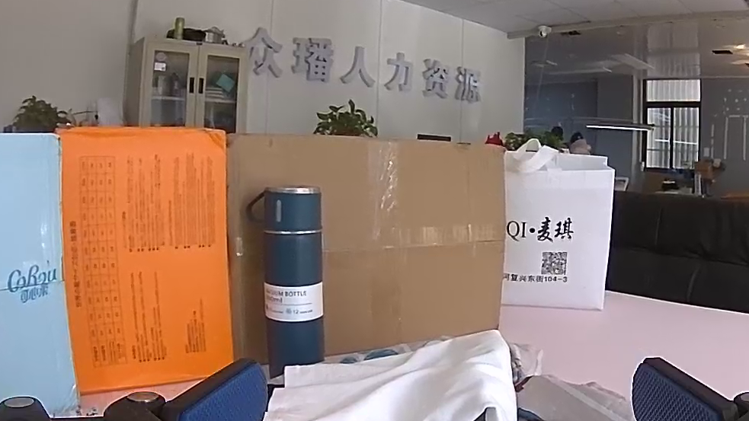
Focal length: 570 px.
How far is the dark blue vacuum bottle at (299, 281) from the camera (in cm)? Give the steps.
True size ~ 6.4 cm
Endpoints: (264, 283), (321, 281)
Apparent size = sqrt((321 - 264)**2 + (283 - 281)**2) = 57 px
Distance from the camera = focal length * true size / apparent size = 570 * 6.4 / 57 = 64.0 cm
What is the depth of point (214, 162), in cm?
60.0
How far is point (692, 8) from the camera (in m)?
4.821
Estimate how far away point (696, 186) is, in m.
6.190
